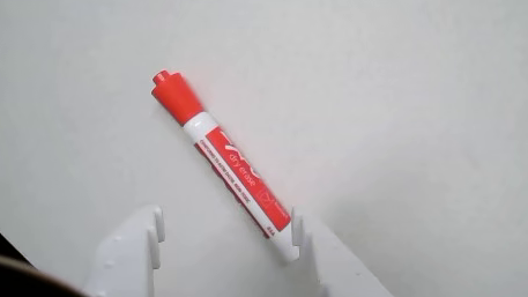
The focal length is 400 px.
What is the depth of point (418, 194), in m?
0.207
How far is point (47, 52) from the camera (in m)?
0.233
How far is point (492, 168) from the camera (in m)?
0.196
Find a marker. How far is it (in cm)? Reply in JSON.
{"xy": [172, 91], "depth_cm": 20.5}
